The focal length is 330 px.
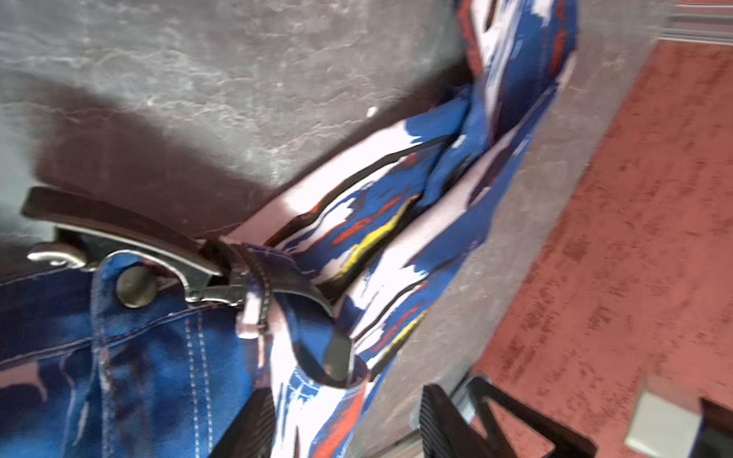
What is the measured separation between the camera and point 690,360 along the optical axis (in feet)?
1.59

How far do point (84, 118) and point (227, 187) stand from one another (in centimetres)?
6.5

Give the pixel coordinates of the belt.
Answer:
(119, 218)

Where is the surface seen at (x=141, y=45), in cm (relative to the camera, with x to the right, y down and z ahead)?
(-8.9, -6.8, 12.3)

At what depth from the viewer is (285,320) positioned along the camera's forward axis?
175 mm

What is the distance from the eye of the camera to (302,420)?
0.694ft

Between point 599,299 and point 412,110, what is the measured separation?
0.50m

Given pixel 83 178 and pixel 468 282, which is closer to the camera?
pixel 83 178

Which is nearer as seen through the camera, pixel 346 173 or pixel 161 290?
pixel 161 290

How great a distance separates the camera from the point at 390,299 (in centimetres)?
30.8

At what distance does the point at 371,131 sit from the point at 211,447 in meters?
0.18

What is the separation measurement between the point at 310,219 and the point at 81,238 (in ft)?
0.38

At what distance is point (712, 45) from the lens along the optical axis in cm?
48.1

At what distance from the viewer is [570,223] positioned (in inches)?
23.08

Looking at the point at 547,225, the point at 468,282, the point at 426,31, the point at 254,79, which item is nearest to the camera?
the point at 254,79

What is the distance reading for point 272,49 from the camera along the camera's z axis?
155 millimetres

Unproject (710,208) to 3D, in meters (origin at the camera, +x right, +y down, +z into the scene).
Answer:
(0.467, -0.027, 0.478)

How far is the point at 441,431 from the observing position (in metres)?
0.08
